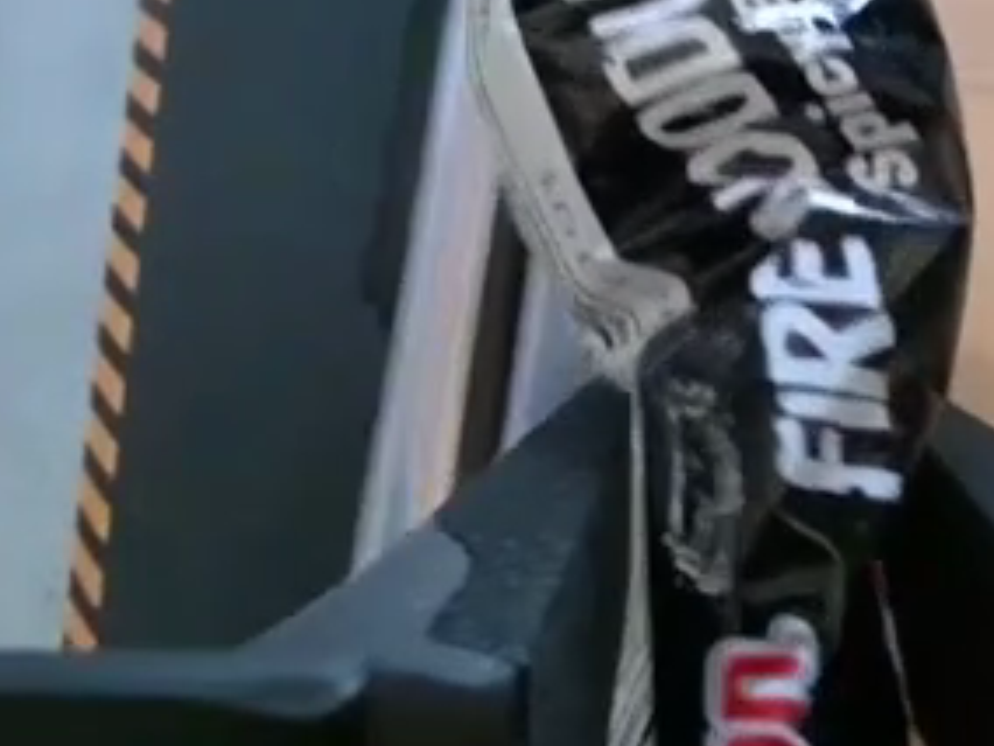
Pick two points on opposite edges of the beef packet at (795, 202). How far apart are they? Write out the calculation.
Real size ≈ 3.6 cm
Opposite edges: (530, 245), (969, 174)
Apparent size = sqrt((969 - 530)^2 + (245 - 174)^2) = 445 px
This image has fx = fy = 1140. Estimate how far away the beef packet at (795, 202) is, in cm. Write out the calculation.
Distance = focal length * real size / apparent size = 1140 * 3.6 / 445 = 9.2 cm
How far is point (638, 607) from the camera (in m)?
0.085
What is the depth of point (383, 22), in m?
0.230
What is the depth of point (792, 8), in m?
0.090
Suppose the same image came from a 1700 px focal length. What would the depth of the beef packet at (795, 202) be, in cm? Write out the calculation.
Distance = focal length * real size / apparent size = 1700 * 3.6 / 445 = 13.8 cm
